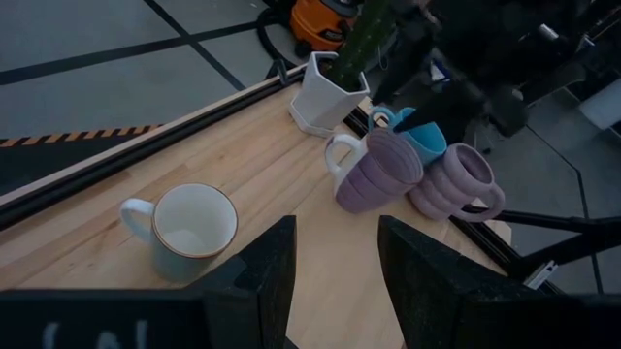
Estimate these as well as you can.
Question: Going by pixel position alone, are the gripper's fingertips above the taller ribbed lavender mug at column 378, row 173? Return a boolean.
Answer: False

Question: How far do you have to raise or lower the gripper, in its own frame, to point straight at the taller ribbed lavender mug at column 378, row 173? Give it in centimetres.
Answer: Down by 6 centimetres

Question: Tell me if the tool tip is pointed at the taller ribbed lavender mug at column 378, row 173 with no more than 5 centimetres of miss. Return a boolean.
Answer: False

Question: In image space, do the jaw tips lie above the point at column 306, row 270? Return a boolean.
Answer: True

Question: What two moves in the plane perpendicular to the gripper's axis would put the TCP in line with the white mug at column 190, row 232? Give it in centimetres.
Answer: Left by 15 centimetres, down by 12 centimetres

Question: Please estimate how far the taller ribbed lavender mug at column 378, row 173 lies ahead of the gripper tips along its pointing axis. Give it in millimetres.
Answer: About 243 millimetres

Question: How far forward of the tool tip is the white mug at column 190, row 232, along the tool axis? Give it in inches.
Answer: About 8 inches

